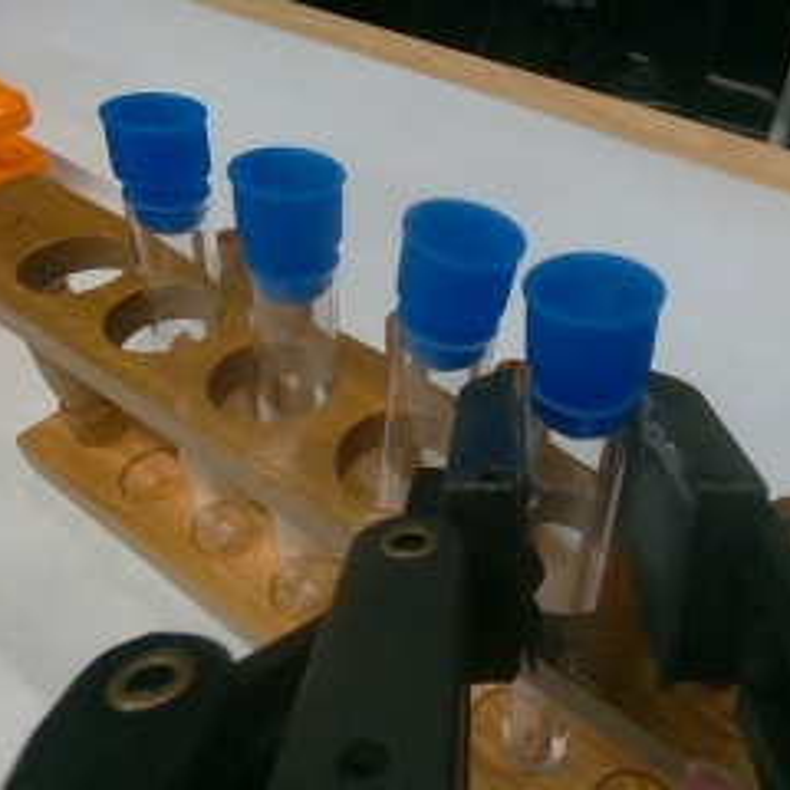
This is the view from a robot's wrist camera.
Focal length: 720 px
Q1. If the image were flipped horizontally, which would be further left, the end test tube at 462,241 or the blue cap at 594,294?
A1. the blue cap

Q2. Which way should the camera pan to push the blue cap at 594,294 further from the centre of the view, left or right?
A2. left

